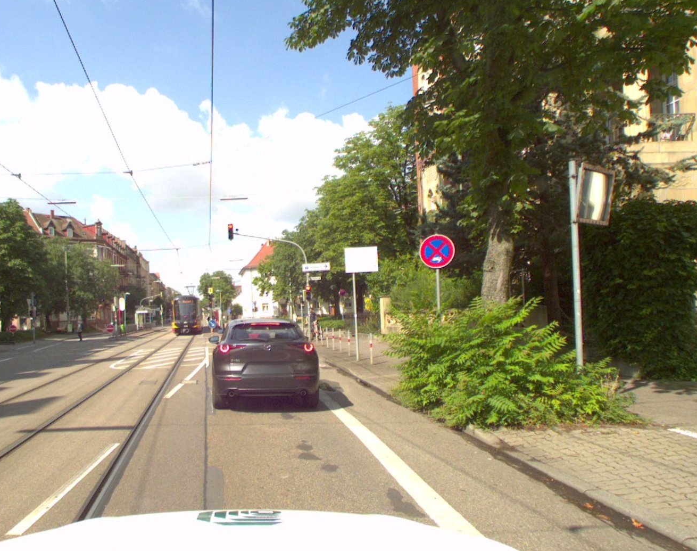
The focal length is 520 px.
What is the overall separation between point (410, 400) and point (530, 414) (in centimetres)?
233

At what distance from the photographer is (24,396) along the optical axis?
940 cm

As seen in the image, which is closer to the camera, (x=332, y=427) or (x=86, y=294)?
(x=332, y=427)

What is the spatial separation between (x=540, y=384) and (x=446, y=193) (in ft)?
23.6

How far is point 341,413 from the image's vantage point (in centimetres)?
816

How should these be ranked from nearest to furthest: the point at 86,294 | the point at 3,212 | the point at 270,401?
1. the point at 270,401
2. the point at 3,212
3. the point at 86,294

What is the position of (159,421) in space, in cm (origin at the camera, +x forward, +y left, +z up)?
(703, 278, -211)

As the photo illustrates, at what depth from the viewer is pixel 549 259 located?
579 inches

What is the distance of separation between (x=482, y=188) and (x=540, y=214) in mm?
4496

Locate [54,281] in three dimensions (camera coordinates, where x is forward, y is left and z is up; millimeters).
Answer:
(49148, 31133, -476)

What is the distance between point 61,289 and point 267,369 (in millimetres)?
50435

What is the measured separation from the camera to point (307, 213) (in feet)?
183

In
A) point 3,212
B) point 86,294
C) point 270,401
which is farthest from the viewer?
point 86,294

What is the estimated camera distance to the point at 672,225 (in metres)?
10.2

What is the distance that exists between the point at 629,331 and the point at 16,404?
1132cm

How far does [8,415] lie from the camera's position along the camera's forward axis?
24.4ft

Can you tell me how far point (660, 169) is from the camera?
15.0 metres

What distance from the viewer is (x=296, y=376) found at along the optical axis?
8087 millimetres

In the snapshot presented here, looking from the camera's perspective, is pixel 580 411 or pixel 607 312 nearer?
pixel 580 411

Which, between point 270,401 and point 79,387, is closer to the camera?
point 270,401

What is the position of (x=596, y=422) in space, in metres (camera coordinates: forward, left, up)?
(7.13, -2.93, -1.83)

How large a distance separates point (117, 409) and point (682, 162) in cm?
1436

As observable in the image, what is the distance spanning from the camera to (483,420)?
7148 mm
